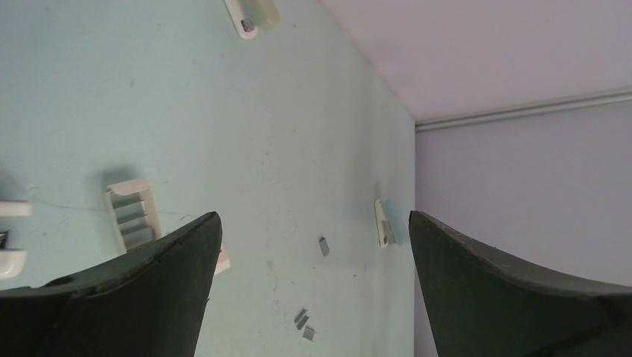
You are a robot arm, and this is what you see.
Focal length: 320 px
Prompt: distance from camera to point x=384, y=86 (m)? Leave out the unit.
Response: 0.783

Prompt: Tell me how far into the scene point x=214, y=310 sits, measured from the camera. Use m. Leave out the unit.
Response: 0.328

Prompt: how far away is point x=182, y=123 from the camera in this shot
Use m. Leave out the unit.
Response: 0.313

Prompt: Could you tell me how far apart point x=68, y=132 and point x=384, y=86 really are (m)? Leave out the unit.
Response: 0.678

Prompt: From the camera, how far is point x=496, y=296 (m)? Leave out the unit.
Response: 0.076

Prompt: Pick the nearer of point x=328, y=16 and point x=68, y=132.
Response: point x=68, y=132

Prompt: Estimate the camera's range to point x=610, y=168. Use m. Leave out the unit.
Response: 0.748

